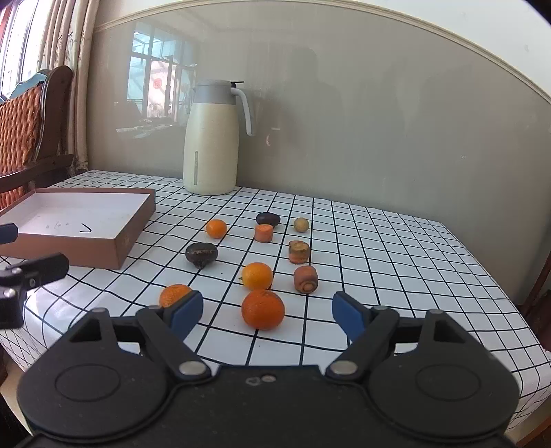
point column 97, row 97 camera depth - 26 inches
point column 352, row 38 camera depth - 19 inches
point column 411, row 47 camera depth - 18 inches
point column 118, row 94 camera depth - 26 inches
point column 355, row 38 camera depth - 19 inches
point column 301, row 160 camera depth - 26 inches
